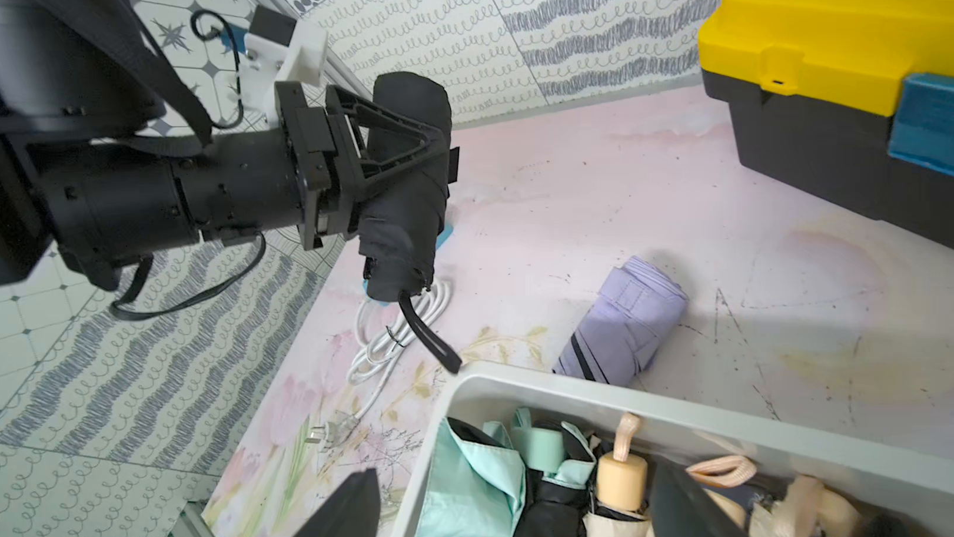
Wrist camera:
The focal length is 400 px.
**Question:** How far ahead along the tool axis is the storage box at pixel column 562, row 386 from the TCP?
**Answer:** 4.9 inches

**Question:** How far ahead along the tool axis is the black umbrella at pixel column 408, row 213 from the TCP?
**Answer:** 7.6 inches

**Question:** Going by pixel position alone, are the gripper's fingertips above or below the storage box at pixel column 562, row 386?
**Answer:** Below

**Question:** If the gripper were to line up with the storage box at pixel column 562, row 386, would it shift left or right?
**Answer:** Right

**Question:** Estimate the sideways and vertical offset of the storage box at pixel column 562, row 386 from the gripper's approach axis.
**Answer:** 1.2 inches right and 3.3 inches down

